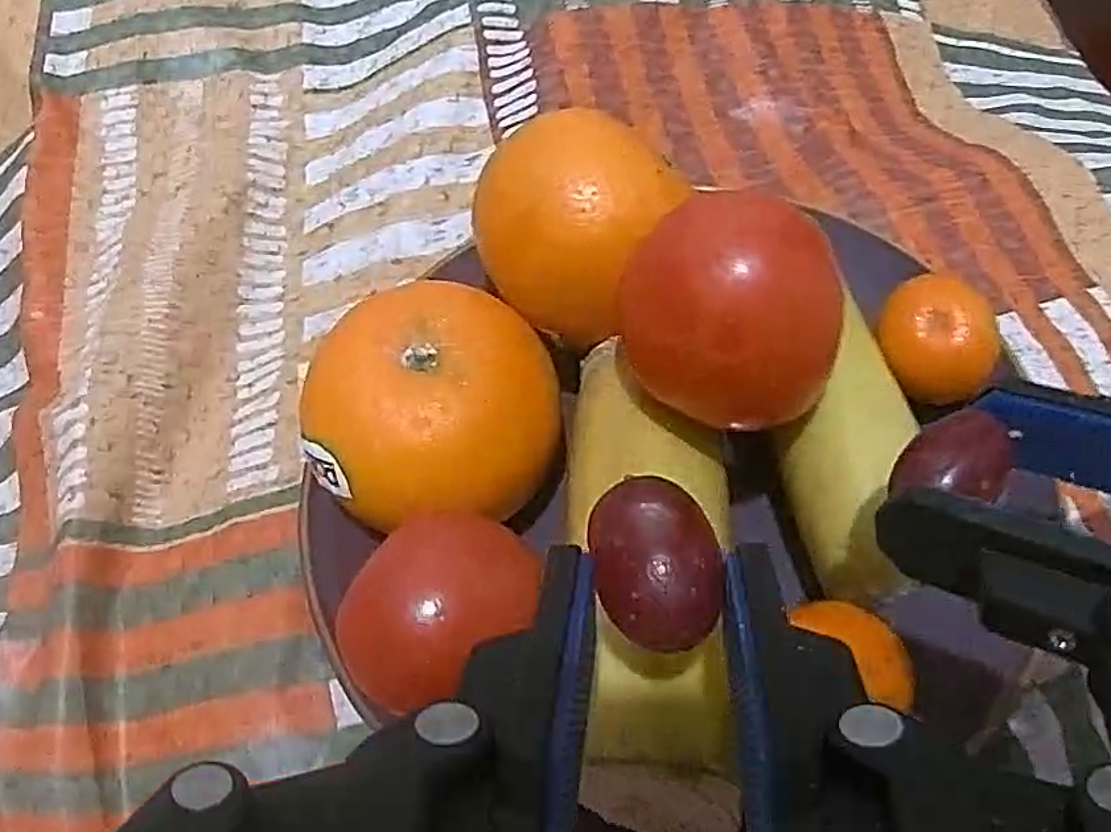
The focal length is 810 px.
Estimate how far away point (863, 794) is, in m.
0.070
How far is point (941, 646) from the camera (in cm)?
17.9
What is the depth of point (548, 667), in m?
0.090
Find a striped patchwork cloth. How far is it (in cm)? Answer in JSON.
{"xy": [27, 291], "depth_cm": 21.9}
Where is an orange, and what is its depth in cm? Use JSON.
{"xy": [431, 391], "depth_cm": 17.3}
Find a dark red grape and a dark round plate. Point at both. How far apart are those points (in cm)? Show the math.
Dark red grape: pixel (650, 540), depth ≈ 11.6 cm
Dark round plate: pixel (966, 666), depth ≈ 17.3 cm
Difference across the image ≈ 8.6 cm
Depth difference = 17.3 - 11.6 = 5.7 cm
Total distance = √(difference across the image² + depth difference²) = √(8.6² + 5.7²) = 10.3 cm
